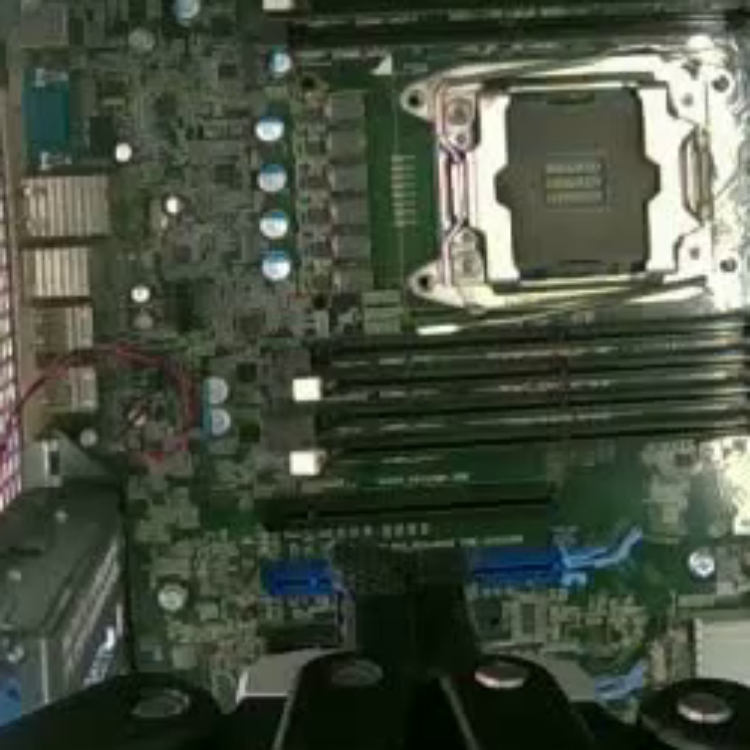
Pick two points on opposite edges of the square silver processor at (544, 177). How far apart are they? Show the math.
True size ≈ 8.5 cm
Endpoints: (438, 183), (715, 168)
Size in pixels = √((715 − 438)² + (183 − 168)²) = 277 px
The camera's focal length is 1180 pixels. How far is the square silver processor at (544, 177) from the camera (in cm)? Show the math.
Depth = focal length × true size / size in pixels = 1180 × 8.5 / 277 = 36.2 cm
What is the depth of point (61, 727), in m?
0.095
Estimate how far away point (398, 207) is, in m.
0.359
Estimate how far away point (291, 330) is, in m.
0.360
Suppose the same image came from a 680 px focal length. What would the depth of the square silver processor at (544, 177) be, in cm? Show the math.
Depth = focal length × true size / size in pixels = 680 × 8.5 / 277 = 20.9 cm
